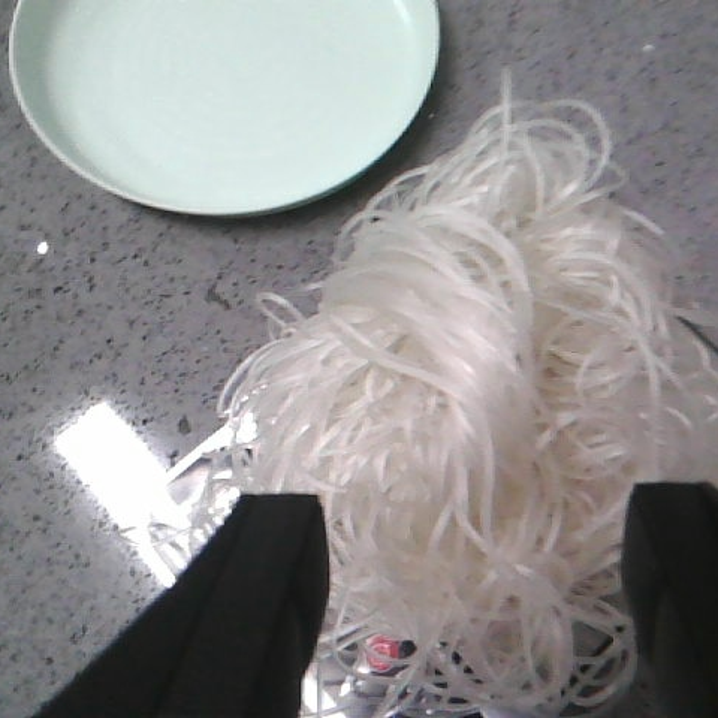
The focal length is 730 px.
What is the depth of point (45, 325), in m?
0.30
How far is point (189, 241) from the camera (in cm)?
31.0
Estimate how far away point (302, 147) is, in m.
0.32
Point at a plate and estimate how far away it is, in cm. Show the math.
Pixel: (189, 105)
Edge pixels: (23, 107), (418, 107)
Span in pixels = 418 - 23 = 395 px
True span: about 16.2 cm
Depth = focal length * true span / span in pixels = 730 * 16.2 / 395 = 29.9 cm
